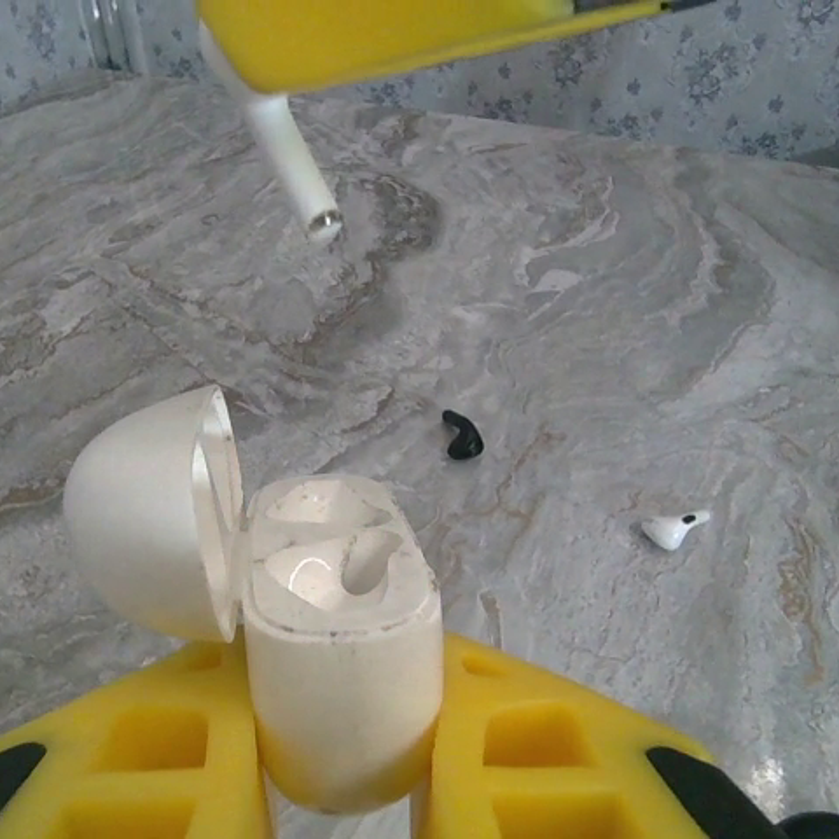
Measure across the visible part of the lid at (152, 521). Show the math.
Real span ≈ 2.4 cm
Endpoints: (152, 406), (152, 630)
Span in the image = 630 - 406 = 224 px
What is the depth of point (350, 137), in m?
0.564
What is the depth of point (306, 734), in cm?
6.4
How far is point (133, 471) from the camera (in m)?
0.065
